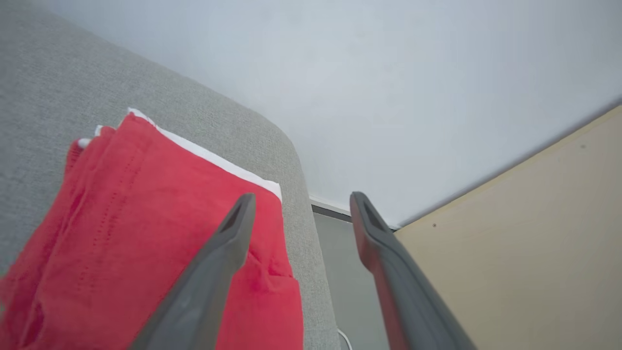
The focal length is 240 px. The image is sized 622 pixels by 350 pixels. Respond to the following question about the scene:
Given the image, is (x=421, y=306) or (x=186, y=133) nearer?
(x=421, y=306)

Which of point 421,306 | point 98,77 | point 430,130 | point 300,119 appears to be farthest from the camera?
point 430,130

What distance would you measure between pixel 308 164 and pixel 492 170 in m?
0.61

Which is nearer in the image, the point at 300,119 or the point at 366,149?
the point at 300,119

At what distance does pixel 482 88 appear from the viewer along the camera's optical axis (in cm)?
52.1

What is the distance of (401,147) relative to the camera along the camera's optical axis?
24.58 inches

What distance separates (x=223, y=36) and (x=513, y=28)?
0.53 metres

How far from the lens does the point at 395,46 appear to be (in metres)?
0.43

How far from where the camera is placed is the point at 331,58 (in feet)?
1.41

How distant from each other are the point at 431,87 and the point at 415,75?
5.2cm

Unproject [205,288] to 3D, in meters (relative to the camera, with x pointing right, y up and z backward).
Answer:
(-0.030, -0.027, -0.067)

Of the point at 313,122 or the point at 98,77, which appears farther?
the point at 313,122

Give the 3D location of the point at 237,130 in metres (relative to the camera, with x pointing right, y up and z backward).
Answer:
(-0.099, 0.084, -0.313)

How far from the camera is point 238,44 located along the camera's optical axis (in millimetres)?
386

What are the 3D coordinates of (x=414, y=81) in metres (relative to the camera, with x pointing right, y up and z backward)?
(0.215, 0.235, -0.490)

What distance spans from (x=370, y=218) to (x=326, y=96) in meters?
0.45

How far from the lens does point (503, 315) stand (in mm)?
594

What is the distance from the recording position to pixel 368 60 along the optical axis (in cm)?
44.4

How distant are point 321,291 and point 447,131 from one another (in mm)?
554

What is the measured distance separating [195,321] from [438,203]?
0.92 m

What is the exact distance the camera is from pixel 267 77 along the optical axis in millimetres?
436

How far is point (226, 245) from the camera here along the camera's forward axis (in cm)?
8.0

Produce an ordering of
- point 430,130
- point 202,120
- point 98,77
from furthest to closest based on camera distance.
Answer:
1. point 430,130
2. point 202,120
3. point 98,77
